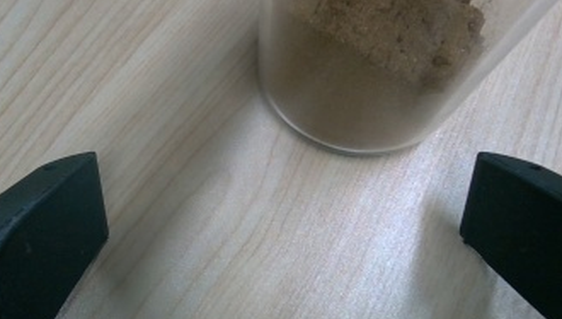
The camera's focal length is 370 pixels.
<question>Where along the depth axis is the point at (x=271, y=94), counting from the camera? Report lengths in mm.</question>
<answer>133 mm</answer>
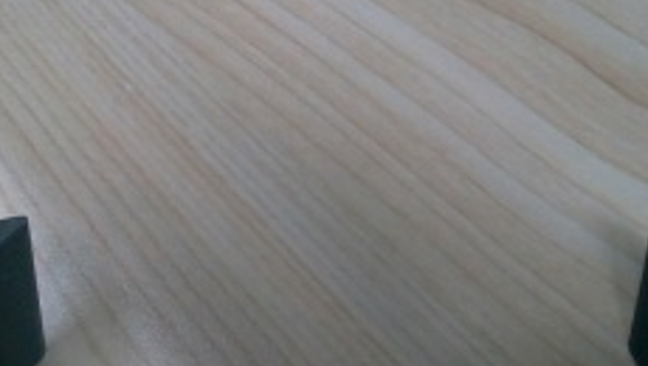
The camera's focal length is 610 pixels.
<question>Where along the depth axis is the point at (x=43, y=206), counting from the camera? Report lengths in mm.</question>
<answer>115 mm</answer>
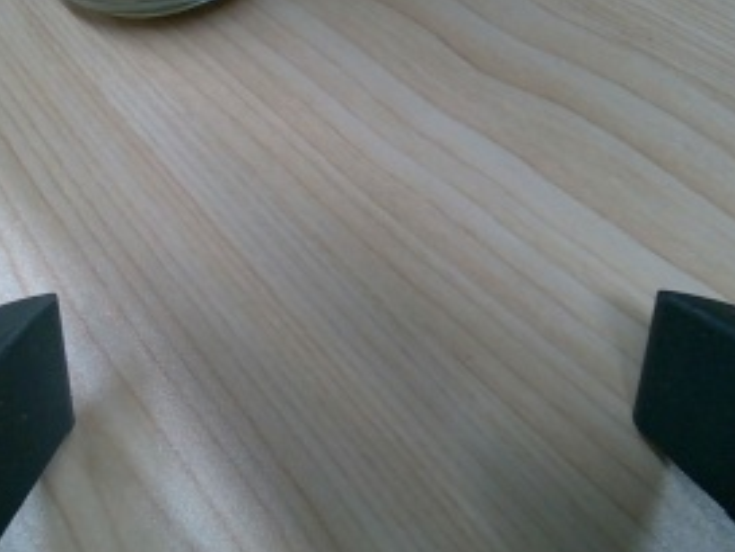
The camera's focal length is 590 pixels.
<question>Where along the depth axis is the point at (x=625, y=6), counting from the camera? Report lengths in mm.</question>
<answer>168 mm</answer>
